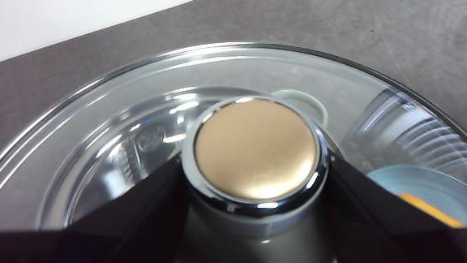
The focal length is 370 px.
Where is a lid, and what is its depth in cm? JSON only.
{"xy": [98, 143], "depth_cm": 17.6}
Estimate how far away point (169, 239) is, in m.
0.10
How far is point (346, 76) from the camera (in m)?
0.21
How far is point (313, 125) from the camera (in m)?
0.11
